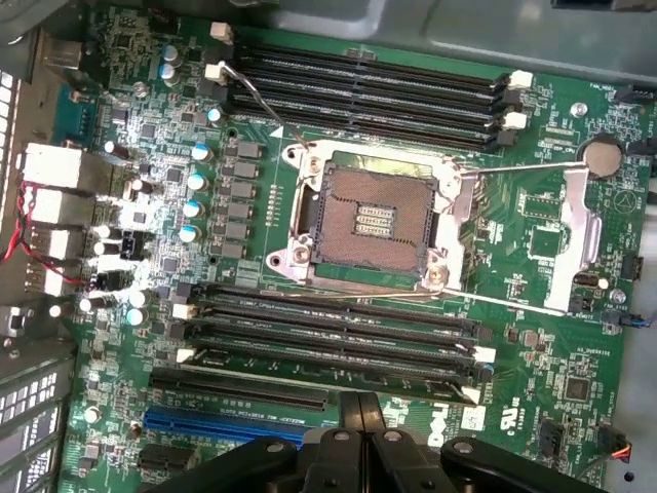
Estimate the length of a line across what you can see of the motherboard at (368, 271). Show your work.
True span: about 29.3 cm
Opposite edges: (65, 248), (631, 291)
Apparent span = sqrt((631 - 65)^2 + (291 - 248)^2) = 568 px
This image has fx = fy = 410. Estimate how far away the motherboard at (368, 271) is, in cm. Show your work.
Depth = focal length * true span / apparent span = 410 * 29.3 / 568 = 21.1 cm
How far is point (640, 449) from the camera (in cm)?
22.5
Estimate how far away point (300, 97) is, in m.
0.21
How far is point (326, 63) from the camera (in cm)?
20.7
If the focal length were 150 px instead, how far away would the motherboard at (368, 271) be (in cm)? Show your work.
Depth = focal length * true span / apparent span = 150 * 29.3 / 568 = 7.7 cm
